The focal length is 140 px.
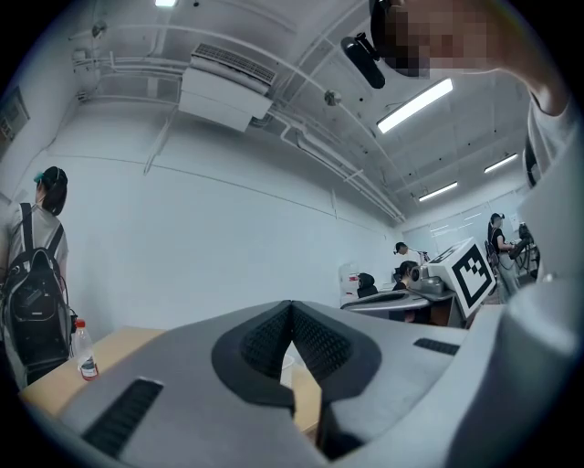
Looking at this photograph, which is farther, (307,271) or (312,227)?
(312,227)

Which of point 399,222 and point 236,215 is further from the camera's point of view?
point 399,222

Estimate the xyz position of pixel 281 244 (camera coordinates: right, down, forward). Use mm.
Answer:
(-121, 133, 1589)

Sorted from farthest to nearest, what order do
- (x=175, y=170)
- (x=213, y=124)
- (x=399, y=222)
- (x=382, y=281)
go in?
(x=399, y=222) → (x=382, y=281) → (x=213, y=124) → (x=175, y=170)

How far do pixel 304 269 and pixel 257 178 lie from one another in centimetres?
127.4

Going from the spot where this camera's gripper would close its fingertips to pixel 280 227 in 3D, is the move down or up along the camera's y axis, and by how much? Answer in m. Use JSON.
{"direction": "up", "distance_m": 0.125}

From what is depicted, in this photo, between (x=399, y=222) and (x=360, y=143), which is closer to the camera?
(x=360, y=143)

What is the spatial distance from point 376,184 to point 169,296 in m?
4.44

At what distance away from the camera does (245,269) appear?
4.172 feet

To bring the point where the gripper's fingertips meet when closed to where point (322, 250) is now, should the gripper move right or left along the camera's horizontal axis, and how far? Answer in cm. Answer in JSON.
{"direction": "right", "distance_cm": 43.7}

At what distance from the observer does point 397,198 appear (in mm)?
4084

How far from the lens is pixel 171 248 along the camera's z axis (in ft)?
3.05

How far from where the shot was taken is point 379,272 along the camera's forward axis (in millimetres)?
2972

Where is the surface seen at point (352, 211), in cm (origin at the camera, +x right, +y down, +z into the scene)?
(133.8, -47.4, 287.9)

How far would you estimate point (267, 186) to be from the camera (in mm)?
1698

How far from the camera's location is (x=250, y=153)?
5.504ft

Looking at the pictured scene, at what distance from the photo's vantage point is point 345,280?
1934 millimetres

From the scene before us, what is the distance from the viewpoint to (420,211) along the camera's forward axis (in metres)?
3.92

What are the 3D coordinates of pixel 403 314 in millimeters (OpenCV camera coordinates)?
(134, 98, 124)

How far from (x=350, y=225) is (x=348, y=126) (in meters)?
1.94

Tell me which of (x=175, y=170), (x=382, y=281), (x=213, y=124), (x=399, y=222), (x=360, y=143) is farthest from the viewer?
(x=399, y=222)

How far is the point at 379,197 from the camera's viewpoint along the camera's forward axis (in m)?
3.04

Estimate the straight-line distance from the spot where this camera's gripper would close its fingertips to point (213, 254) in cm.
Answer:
125.4

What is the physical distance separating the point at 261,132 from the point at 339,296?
9.448 ft

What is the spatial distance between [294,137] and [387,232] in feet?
13.64

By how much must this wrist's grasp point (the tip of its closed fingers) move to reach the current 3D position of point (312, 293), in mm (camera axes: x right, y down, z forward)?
(253, 719, 1548)

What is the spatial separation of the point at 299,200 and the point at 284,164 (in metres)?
0.62
